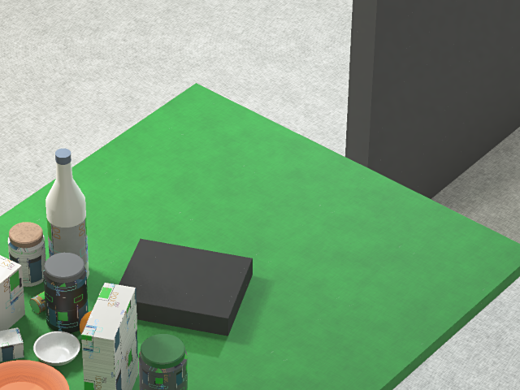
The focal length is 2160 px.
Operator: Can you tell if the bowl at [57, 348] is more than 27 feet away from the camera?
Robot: no
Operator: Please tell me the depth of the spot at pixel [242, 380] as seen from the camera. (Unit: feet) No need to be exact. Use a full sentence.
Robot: From the lens, the spot at pixel [242, 380] is about 13 feet away.
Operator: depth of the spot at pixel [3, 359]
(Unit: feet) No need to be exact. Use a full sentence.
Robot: The estimated depth of the spot at pixel [3, 359] from the camera is 13 feet.
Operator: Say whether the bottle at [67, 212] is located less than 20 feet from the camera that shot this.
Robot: yes
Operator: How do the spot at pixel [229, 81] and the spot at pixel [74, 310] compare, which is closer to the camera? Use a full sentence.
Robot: Of the spot at pixel [229, 81] and the spot at pixel [74, 310], the shallower in depth is the spot at pixel [74, 310].
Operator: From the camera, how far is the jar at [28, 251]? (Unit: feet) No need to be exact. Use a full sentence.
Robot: The camera's distance to the jar at [28, 251] comes out to 14 feet.
